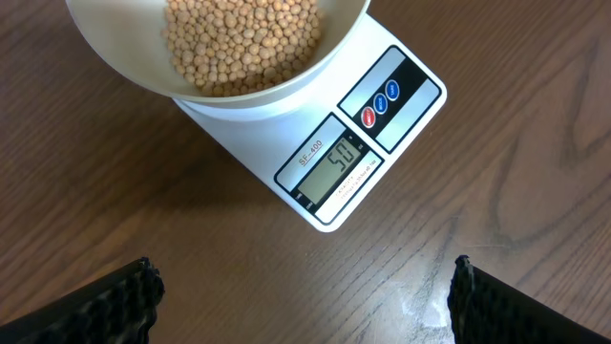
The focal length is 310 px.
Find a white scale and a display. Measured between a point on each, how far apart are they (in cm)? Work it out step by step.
White scale: pixel (321, 151), depth ≈ 23.7 cm
Display: pixel (340, 159), depth ≈ 23.8 cm
Offset across the image ≈ 1.6 cm
Depth offset = 23.8 − 23.7 = 0.1 cm
Distance = √(offset across the image² + depth offset²) = √(1.6² + 0.1²) = 1.6 cm
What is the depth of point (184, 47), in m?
0.214
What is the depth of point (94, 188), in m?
0.251
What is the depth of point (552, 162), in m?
0.256
